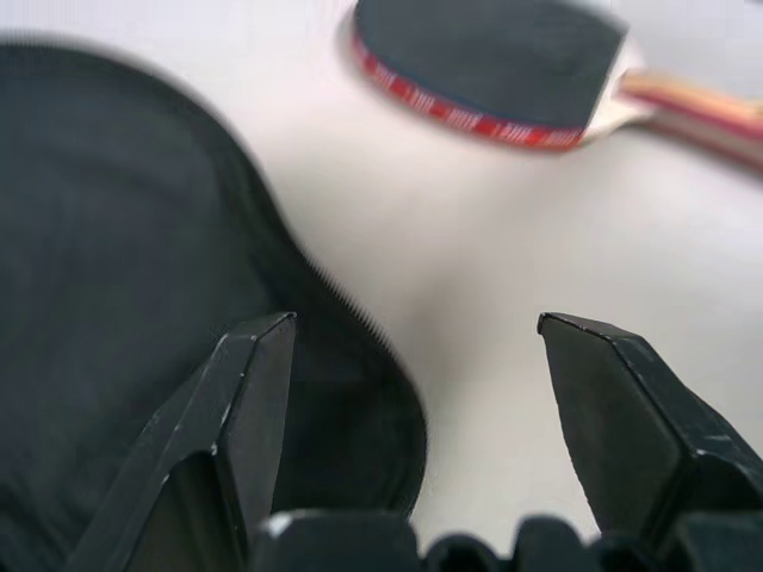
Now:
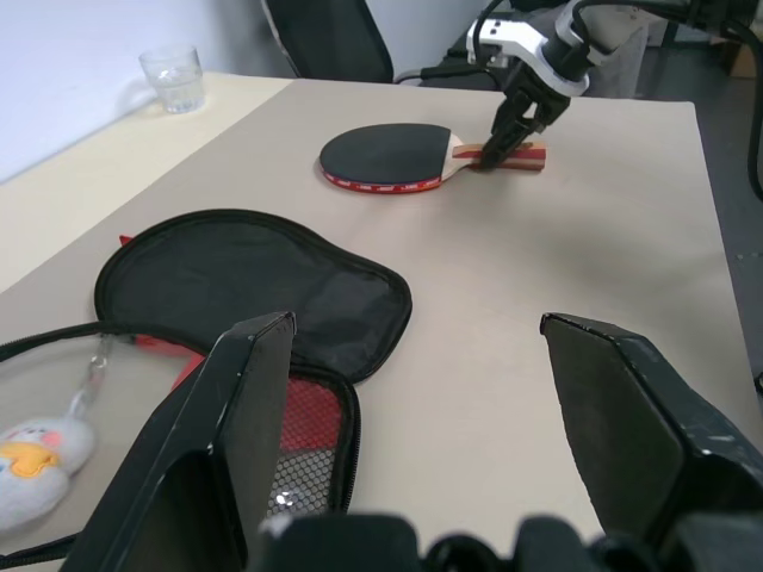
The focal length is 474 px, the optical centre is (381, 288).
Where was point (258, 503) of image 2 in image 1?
on the gripper
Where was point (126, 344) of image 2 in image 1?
out of view
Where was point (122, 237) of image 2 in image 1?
out of view
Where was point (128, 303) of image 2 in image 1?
out of view
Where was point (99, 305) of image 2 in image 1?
out of view
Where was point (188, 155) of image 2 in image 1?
out of view
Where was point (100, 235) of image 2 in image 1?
out of view
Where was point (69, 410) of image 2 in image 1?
out of view
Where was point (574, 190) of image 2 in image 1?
out of view
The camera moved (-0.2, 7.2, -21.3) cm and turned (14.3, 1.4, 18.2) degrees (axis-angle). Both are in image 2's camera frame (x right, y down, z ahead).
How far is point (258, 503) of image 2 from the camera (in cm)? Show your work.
Match in image 1: it moves with the camera, so can't triangulate
Depth ~ 7.0 cm
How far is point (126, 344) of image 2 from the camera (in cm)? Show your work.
Match in image 1: out of view, so can't triangulate
Depth ~ 36.7 cm
